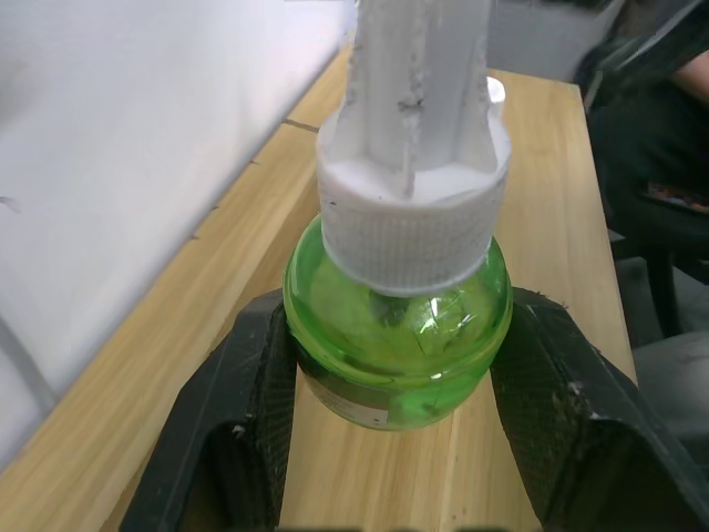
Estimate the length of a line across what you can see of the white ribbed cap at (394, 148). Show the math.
Physical size ≈ 2.6 cm
Endpoints: (317, 148), (510, 148)
Size in the image = 510 - 317 = 193 px
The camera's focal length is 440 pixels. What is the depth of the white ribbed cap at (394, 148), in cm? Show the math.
Distance = focal length * physical size / size in the image = 440 * 2.6 / 193 = 5.9 cm
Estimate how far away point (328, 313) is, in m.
0.069
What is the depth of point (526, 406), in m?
0.072
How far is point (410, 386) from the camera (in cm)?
6.9
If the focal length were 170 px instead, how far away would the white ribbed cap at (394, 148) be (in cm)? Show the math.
Distance = focal length * physical size / size in the image = 170 * 2.6 / 193 = 2.3 cm
